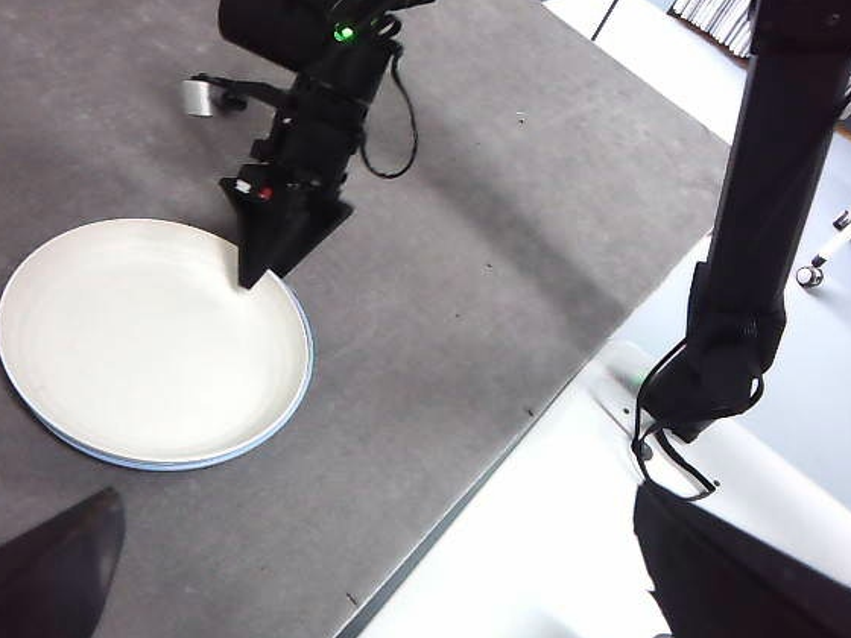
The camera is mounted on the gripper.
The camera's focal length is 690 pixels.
Q: Could you estimate how far the stacked plates at (157, 342) is from the fingertips of the gripper? I need it in cm.
A: 40.9
Q: Robot, how far forward along the gripper's axis is the thin blue crescent at (281, 423) from your fingertips? I need it in cm.
A: 32.2
Q: gripper has to go left to reach the thin blue crescent at (281, 423)? True or false?
A: True
